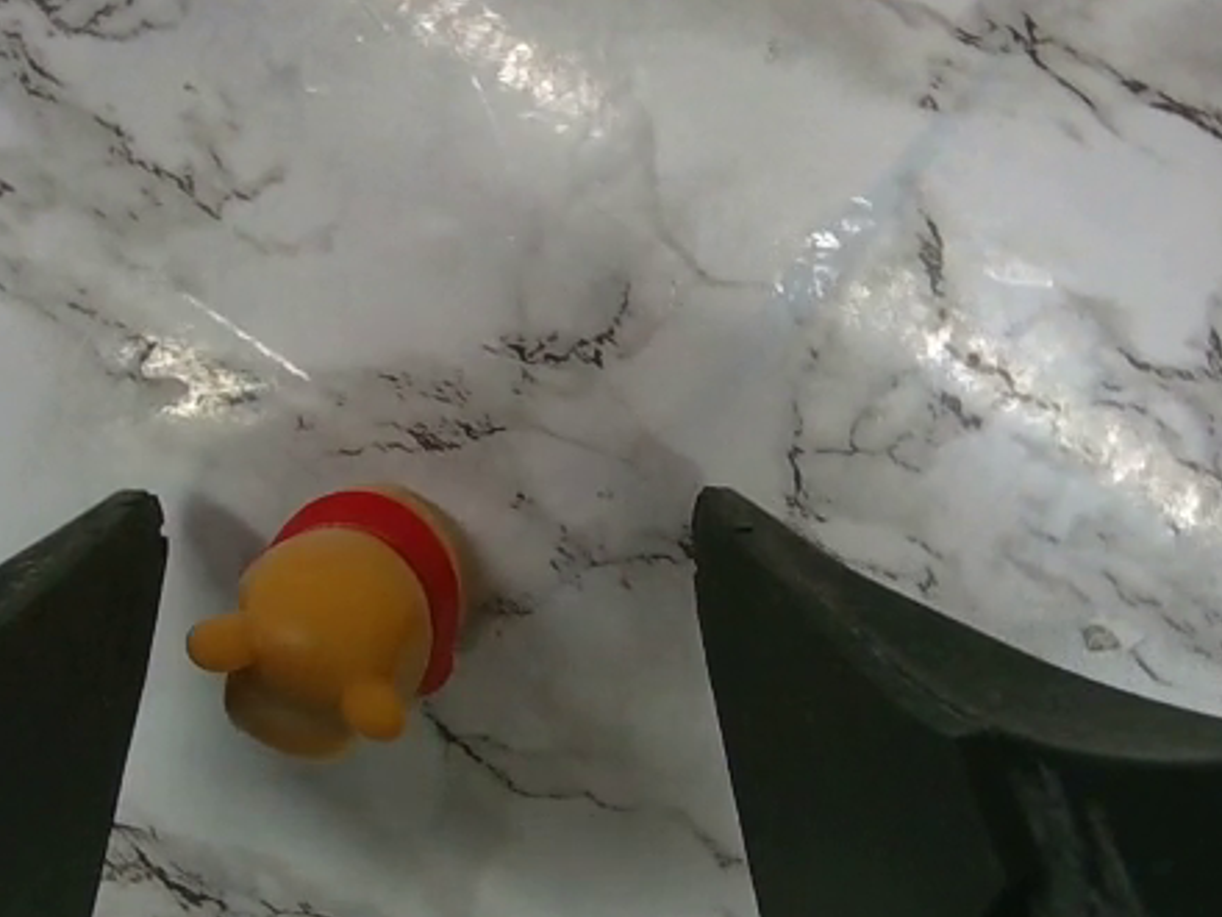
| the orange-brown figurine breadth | 0.024 m |
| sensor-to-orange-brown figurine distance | 0.117 m |
